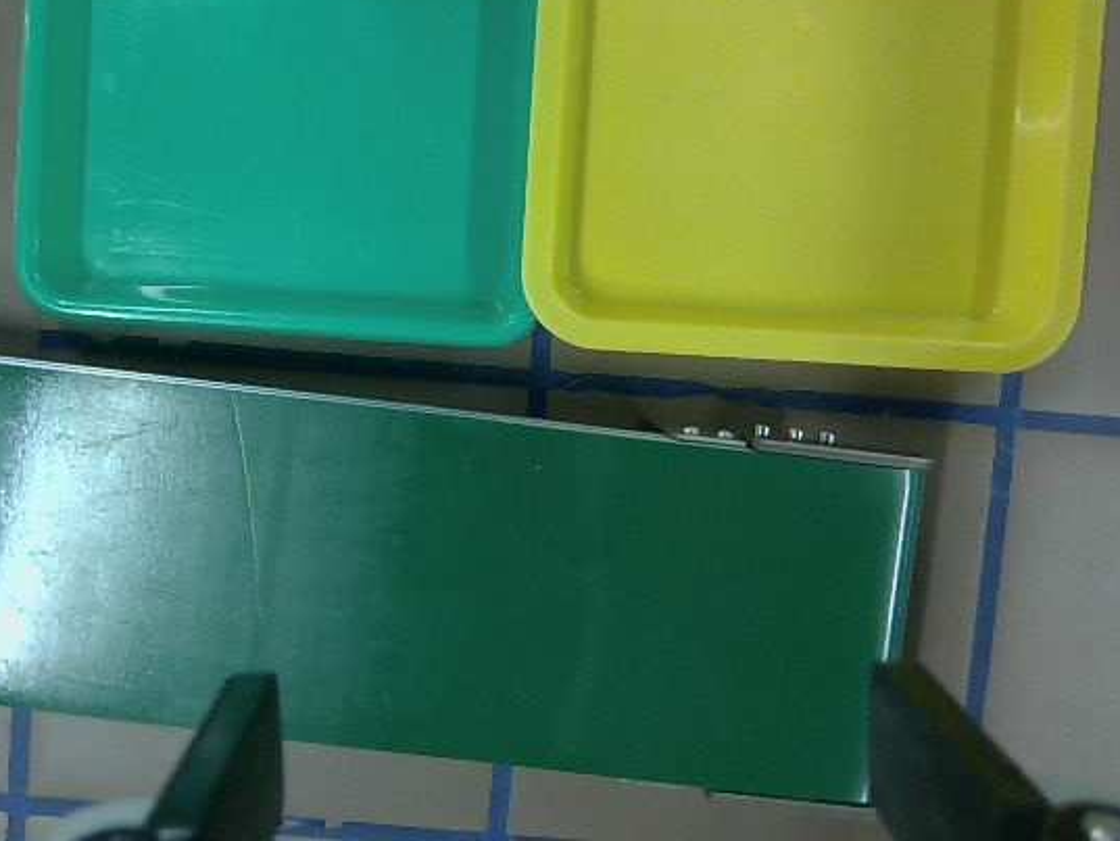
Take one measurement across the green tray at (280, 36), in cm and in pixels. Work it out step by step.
Real span: about 23.8 cm
Opposite edges: (23, 78), (529, 92)
Span in pixels = sqrt((529 - 23)^2 + (92 - 78)^2) = 506 px
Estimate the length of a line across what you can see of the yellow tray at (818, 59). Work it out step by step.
Real span: about 26.5 cm
Opposite edges: (537, 76), (1093, 107)
Span in pixels = sqrt((1093 - 537)^2 + (107 - 76)^2) = 557 px
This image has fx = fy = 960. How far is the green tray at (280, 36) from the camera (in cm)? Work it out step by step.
Distance from the camera = focal length * real span / span in pixels = 960 * 23.8 / 506 = 45.2 cm
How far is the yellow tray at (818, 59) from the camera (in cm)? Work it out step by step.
Distance from the camera = focal length * real span / span in pixels = 960 * 26.5 / 557 = 45.7 cm
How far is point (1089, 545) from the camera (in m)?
0.493
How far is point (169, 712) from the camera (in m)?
0.419
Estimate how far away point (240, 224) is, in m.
0.478
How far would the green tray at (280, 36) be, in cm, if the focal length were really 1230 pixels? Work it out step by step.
Distance from the camera = focal length * real span / span in pixels = 1230 * 23.8 / 506 = 57.9 cm
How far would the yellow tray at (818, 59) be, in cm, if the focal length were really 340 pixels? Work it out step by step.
Distance from the camera = focal length * real span / span in pixels = 340 * 26.5 / 557 = 16.2 cm
